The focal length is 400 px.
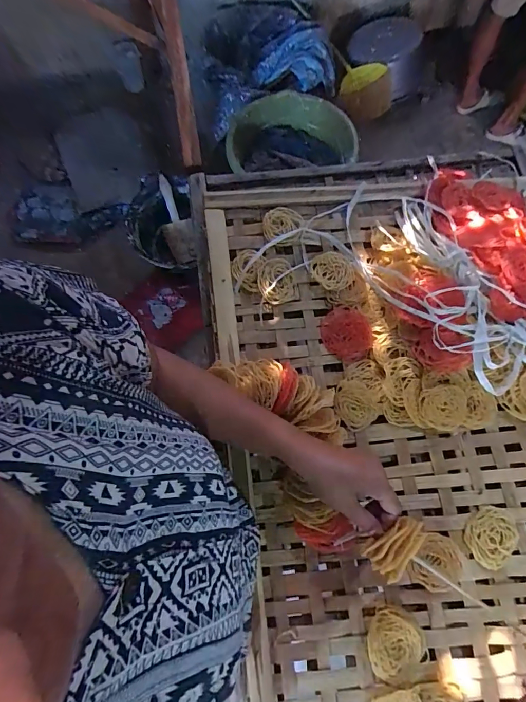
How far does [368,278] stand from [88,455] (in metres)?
0.460

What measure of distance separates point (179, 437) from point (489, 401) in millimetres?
433

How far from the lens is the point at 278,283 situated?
585mm

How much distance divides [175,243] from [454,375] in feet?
4.970

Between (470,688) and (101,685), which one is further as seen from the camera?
(470,688)

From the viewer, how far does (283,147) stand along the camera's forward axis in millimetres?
1928

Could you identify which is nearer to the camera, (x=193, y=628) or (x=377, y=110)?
(x=193, y=628)

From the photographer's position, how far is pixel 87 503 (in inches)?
9.61

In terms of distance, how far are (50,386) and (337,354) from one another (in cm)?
40.6

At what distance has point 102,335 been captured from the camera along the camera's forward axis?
0.989ft

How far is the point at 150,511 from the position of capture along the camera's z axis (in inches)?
11.96

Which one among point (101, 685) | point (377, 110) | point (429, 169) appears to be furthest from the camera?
point (377, 110)

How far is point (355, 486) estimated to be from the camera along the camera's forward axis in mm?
421

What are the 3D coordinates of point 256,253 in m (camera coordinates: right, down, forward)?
(-0.010, -0.145, 0.590)

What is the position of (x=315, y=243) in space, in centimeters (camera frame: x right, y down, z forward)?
(8.2, -16.7, 62.0)

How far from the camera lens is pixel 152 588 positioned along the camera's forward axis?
0.916ft

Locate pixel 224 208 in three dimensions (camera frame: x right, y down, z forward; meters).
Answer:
(-0.061, -0.223, 0.621)

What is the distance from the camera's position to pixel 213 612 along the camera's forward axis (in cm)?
31.4

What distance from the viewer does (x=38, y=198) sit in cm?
189.0

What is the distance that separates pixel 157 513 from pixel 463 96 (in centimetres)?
268.5

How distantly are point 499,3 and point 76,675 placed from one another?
8.689 ft

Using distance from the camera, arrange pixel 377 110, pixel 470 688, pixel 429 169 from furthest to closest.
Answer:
pixel 377 110 → pixel 429 169 → pixel 470 688

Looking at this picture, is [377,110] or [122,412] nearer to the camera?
[122,412]
